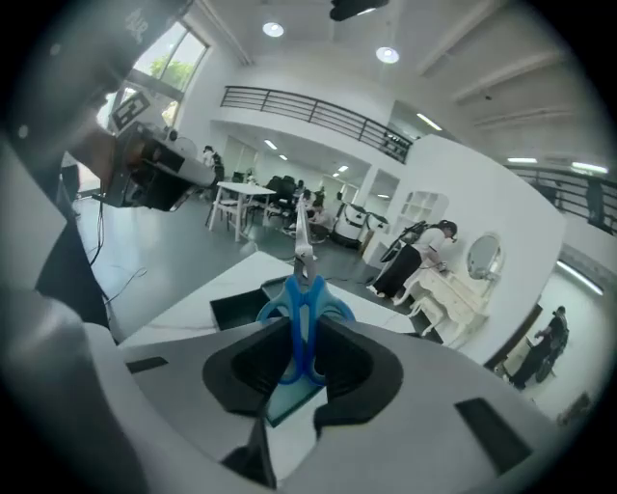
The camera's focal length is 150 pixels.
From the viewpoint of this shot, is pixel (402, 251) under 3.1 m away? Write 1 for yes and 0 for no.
1

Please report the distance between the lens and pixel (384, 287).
Maybe 1.95 m.

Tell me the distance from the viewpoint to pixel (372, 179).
3.77 m from the camera.

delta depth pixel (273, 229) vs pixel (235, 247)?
The gap is 1.10 m.

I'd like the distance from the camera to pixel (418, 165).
2.88 m from the camera.

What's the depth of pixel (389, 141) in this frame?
It's about 3.74 m away.

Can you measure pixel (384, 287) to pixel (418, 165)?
Best guess: 3.25 m.

